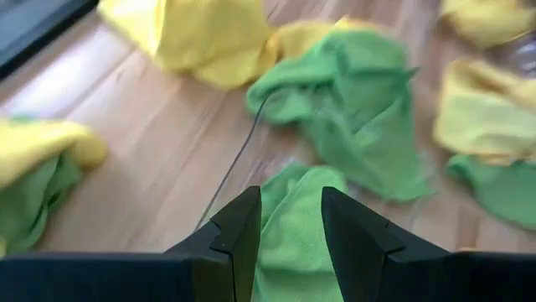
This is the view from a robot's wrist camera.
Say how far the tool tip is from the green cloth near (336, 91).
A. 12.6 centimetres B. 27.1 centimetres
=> B
